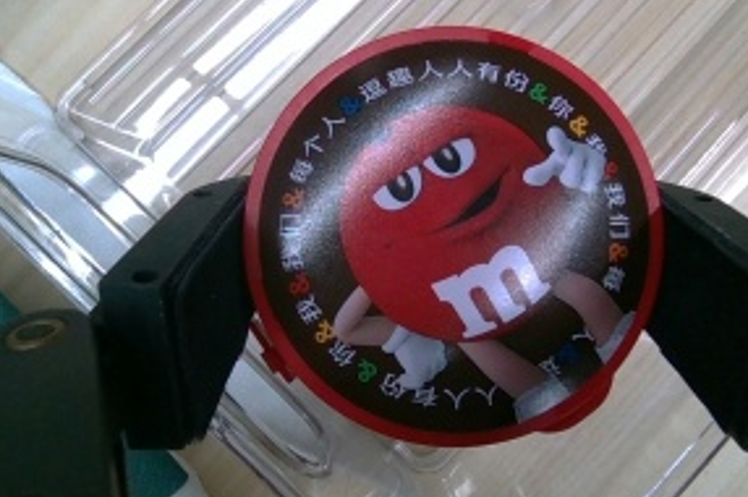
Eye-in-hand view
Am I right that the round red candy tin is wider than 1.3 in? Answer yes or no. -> yes
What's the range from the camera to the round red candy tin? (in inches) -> 2.9
